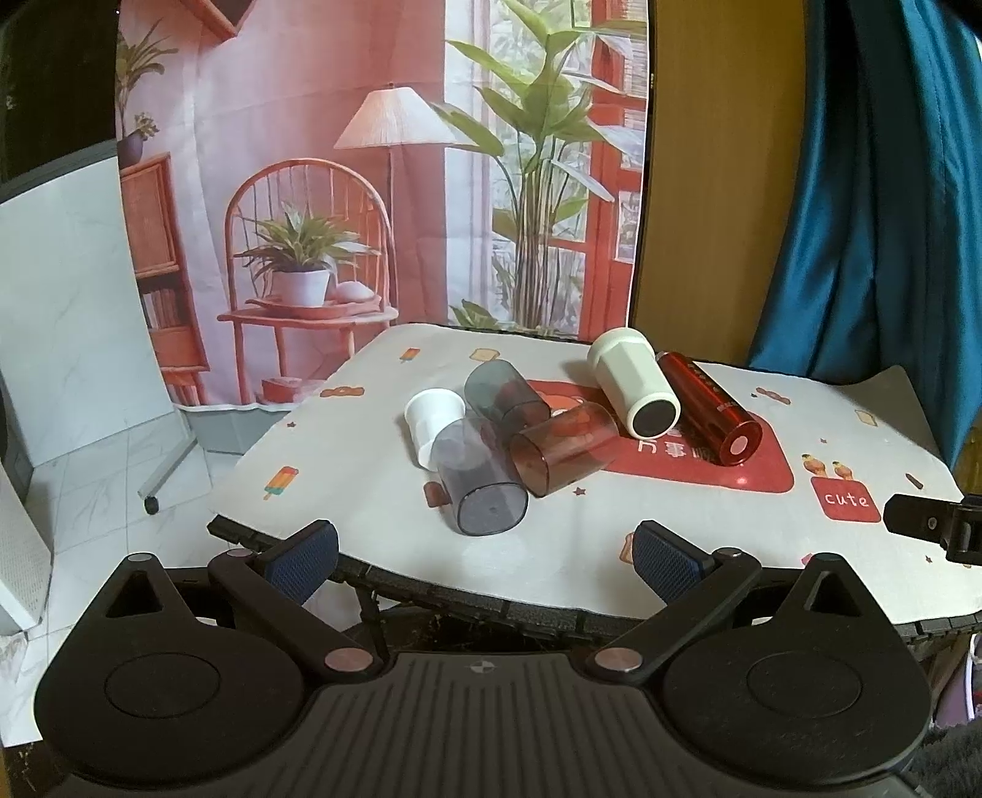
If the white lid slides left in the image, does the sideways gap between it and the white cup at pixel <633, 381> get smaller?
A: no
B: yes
A
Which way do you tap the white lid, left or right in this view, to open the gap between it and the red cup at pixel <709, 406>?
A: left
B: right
A
